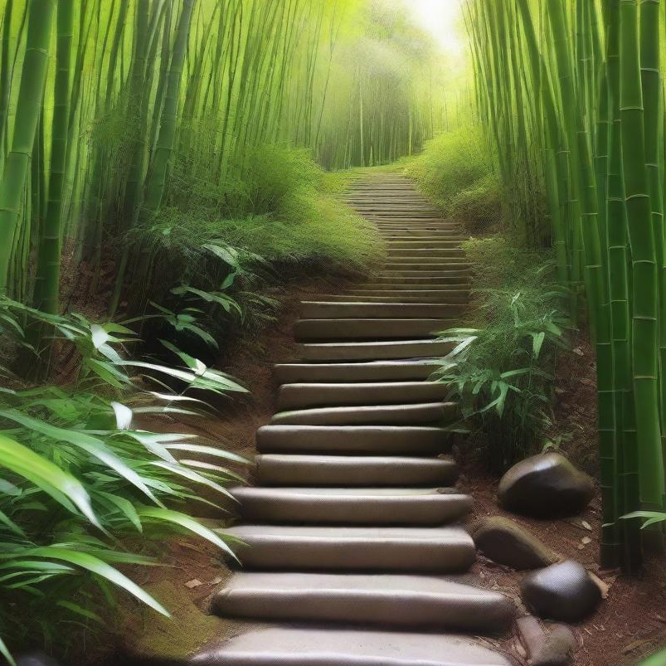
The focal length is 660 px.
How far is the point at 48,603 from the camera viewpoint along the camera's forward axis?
1.39 metres

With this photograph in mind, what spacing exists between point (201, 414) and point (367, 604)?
3.79ft

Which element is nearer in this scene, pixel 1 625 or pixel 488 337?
pixel 1 625

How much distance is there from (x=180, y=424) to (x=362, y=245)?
1.98 m

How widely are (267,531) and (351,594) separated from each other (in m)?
0.44

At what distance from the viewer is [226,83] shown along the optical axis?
4084 millimetres

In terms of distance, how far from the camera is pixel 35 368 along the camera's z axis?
82.3 inches

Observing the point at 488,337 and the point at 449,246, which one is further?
the point at 449,246

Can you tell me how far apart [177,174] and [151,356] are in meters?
0.95

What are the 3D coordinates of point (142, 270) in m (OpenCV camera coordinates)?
(-0.83, -0.27, 2.87)

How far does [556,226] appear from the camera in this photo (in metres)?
2.89

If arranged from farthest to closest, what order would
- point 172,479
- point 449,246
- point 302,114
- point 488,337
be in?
point 302,114
point 449,246
point 488,337
point 172,479

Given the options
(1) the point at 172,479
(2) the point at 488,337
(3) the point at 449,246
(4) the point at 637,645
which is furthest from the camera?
(3) the point at 449,246

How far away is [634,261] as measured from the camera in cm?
150

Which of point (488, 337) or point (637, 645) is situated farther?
point (488, 337)

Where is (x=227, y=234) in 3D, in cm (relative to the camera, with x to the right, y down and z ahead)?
(-52, -49, 323)

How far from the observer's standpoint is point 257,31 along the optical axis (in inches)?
145

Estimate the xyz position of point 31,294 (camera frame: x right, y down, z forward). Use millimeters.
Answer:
(-979, -125, 2148)

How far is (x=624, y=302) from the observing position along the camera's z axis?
1692mm

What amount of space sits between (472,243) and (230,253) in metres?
1.80

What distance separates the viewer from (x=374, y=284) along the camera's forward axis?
397cm

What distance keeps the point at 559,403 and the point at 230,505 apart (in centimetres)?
126

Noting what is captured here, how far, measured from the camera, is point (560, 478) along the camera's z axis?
83.7 inches
